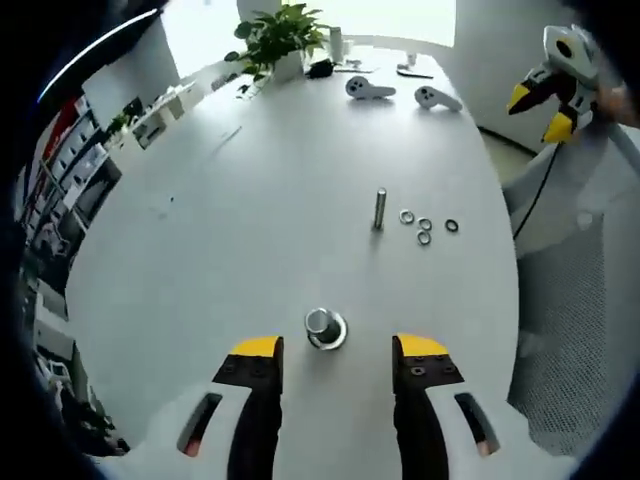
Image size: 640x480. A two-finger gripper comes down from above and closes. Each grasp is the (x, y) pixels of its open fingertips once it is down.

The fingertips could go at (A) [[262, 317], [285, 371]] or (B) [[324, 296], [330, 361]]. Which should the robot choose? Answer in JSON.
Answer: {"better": "B", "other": "misses"}

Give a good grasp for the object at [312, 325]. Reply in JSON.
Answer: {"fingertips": [[295, 308], [350, 350]]}

